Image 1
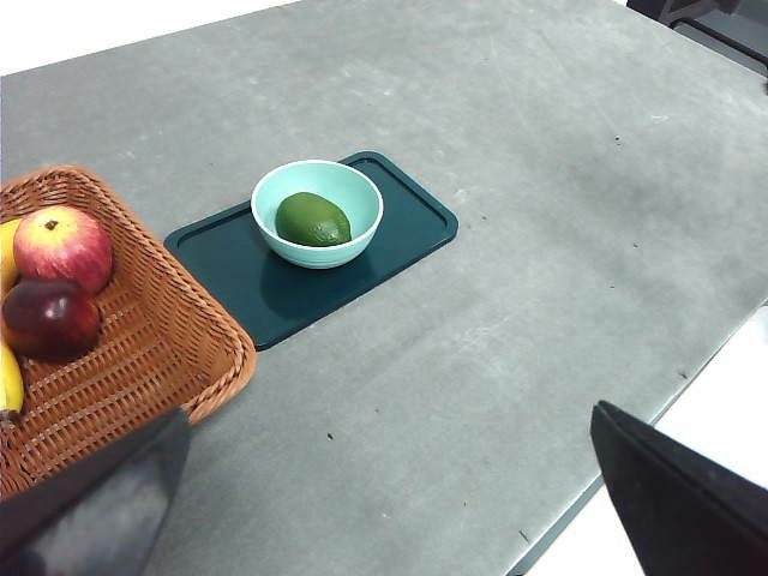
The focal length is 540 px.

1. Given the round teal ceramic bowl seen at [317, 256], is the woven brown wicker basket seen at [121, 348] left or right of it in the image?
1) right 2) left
2
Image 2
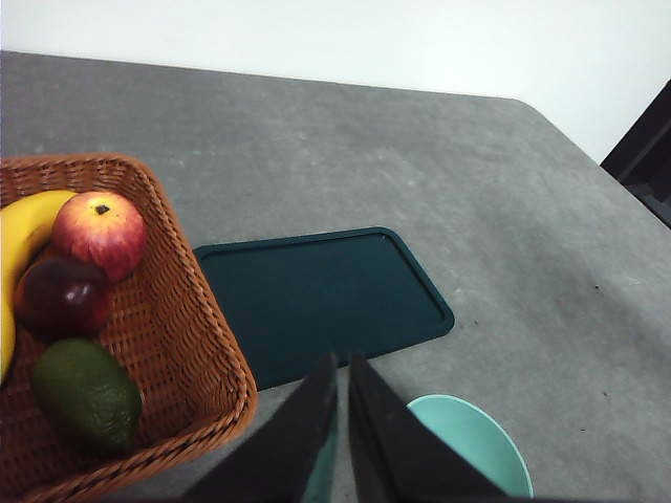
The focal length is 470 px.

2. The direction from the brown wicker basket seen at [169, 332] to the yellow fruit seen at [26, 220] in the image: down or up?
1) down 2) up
2
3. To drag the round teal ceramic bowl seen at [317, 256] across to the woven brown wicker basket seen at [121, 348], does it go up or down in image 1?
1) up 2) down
2
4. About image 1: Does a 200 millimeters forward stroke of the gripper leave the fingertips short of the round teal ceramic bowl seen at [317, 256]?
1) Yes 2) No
1
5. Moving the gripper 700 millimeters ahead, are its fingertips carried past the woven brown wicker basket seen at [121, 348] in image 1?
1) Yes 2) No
1
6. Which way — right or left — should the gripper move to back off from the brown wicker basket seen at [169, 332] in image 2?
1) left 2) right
2
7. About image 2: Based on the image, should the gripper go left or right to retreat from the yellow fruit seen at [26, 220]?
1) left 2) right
2
